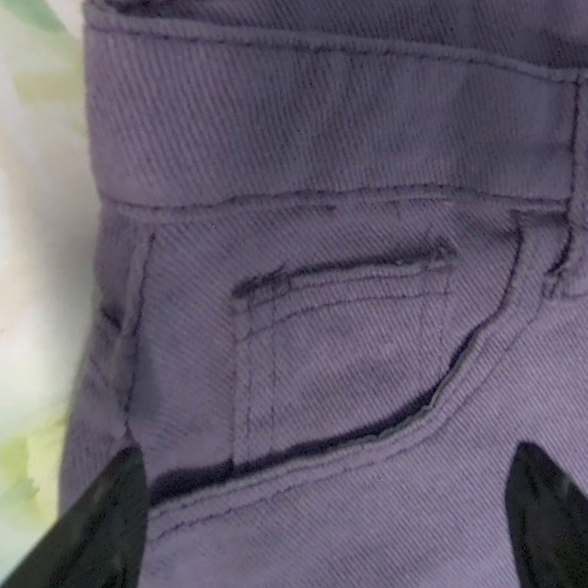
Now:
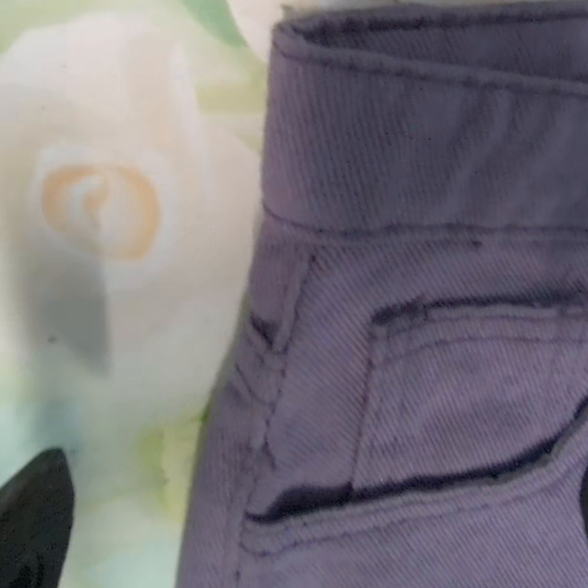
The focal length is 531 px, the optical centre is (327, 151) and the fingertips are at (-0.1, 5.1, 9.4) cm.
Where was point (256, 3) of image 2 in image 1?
out of view
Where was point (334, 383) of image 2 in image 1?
[199, 362]
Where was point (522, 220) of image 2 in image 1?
[374, 181]
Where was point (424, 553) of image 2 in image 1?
[315, 516]
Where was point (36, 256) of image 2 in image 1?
out of view
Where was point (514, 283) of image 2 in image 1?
[376, 244]
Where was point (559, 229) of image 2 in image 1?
[413, 187]
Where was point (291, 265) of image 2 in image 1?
[130, 247]
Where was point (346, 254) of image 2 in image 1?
[190, 230]
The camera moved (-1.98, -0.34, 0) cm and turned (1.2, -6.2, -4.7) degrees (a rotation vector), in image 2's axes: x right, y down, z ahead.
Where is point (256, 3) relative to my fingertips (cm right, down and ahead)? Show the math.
Match in image 1: out of view, so can't triangulate
Depth by eye ≈ 10.1 cm
Right of the camera ≈ -1.4 cm
Down from the camera ≈ -2.6 cm
Offset = (right, down, depth) - fingertips = (-1.4, -2.6, 10.1) - (-0.1, 5.1, 9.4) = (-1.3, -7.7, 0.7) cm
Between the fingers? no
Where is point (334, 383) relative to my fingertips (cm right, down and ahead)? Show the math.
Match in image 1: (199, 362)
Lens distortion: small
Without the rotation = (199, 362) rotated by (-1.2, 6.2, 4.7) degrees = (241, 361)
Parallax in x = 241 - 334 = -93 px
Pixels from centre = 241 - 327 = -86 px
Depth = (focal length × move right - pixels from centre × move ahead) / parallax = (531 × (-1.98) - (-86) × 0) / (-93) = (-1051.38 - 0) / (-93) = -1051.38 / (-93) = 11.3 cm
Right of the camera ≈ 0.2 cm
Down from the camera ≈ 4.6 cm
Offset = (right, down, depth) - fingertips = (0.2, 4.6, 11.3) - (-0.1, 5.1, 9.4) = (0.3, -0.5, 1.9) cm
Between the fingers? no
